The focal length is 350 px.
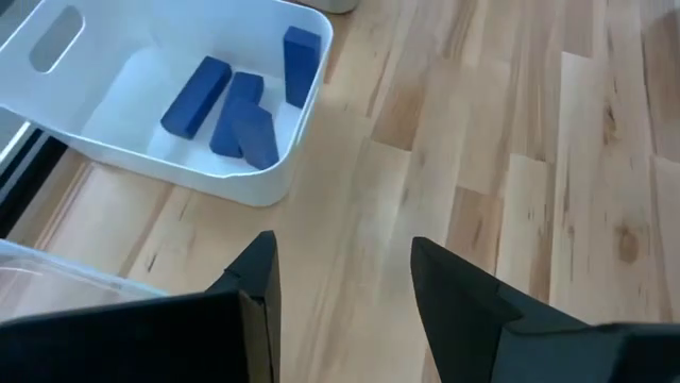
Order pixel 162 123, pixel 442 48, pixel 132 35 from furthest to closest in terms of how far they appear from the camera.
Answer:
pixel 442 48, pixel 132 35, pixel 162 123

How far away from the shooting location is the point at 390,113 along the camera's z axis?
321 millimetres

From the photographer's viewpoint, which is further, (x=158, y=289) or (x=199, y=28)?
(x=199, y=28)

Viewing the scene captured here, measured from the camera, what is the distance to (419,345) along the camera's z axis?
24.9 centimetres

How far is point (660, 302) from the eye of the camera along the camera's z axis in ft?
0.90

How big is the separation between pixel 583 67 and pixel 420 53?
17.8 centimetres

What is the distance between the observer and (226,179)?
21.9cm

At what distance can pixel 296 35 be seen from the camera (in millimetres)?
243

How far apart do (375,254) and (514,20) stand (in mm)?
313

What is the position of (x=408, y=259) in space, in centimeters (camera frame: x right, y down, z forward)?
(5.2, 5.1, 27.2)

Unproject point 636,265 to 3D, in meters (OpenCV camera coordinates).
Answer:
(0.247, 0.059, 0.285)

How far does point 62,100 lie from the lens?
0.854ft

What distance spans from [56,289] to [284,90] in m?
0.23

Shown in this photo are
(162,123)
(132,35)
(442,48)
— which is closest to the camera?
(162,123)

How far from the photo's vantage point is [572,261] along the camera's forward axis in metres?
0.28

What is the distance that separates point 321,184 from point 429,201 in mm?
93

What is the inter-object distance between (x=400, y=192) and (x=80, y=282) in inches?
9.88

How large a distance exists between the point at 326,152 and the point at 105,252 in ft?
0.61

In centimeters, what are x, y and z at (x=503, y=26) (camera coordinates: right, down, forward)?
(17.7, -18.6, 37.6)

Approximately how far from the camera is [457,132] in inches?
12.59

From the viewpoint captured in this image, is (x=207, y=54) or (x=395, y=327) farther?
(x=207, y=54)

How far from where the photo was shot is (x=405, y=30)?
14.25 inches

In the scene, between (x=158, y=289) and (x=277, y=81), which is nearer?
(x=158, y=289)
